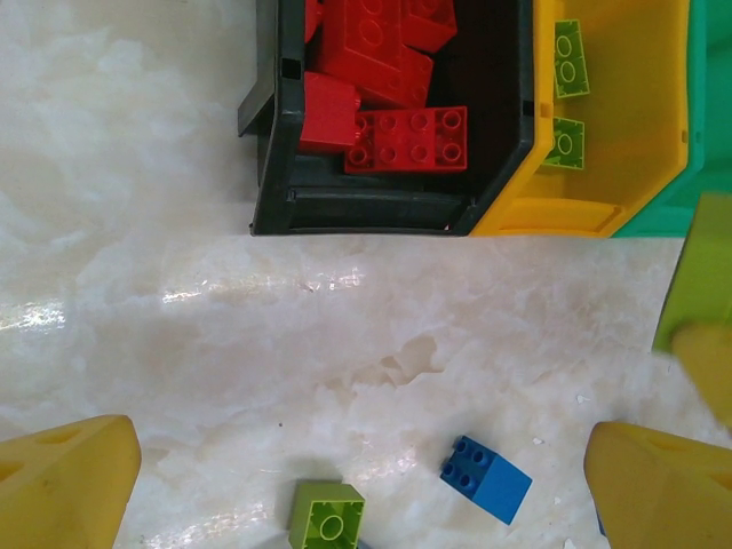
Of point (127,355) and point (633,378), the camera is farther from point (633,378).
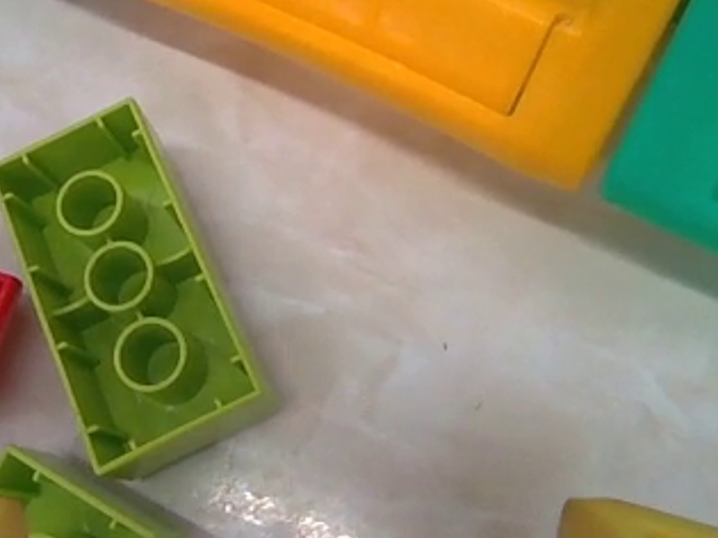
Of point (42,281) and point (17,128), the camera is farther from point (17,128).
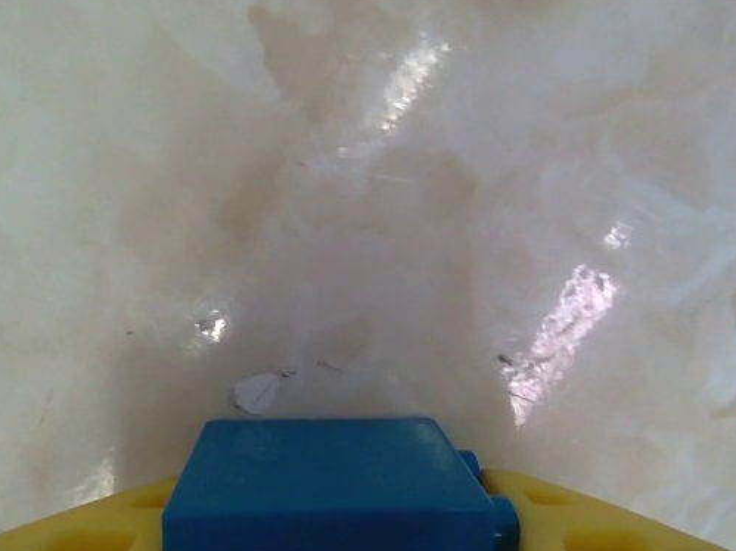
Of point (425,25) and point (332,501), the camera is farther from point (425,25).
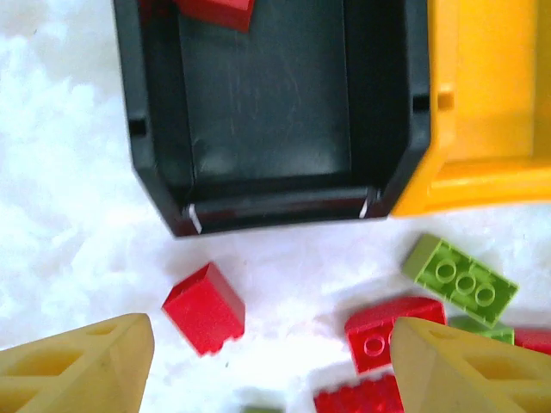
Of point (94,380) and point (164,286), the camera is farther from point (164,286).
